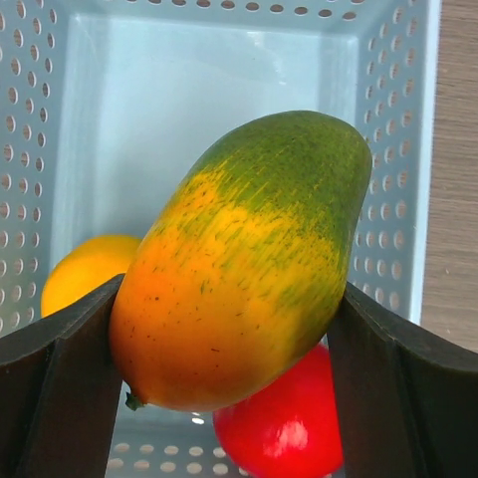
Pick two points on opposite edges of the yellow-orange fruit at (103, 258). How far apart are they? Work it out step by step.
Physical size ≈ 5.8 cm
Edges: (41, 294), (139, 238)
Apparent size = √((139 − 41)² + (294 − 238)²) = 113 px
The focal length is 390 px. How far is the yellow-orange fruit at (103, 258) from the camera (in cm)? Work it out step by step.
Distance from the camera = focal length × physical size / apparent size = 390 × 5.8 / 113 = 20.0 cm
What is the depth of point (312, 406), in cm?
18.7
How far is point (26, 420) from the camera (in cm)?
7.1
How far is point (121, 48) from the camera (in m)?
0.254
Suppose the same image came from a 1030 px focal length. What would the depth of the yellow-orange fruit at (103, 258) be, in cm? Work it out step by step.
Distance from the camera = focal length × physical size / apparent size = 1030 × 5.8 / 113 = 52.9 cm
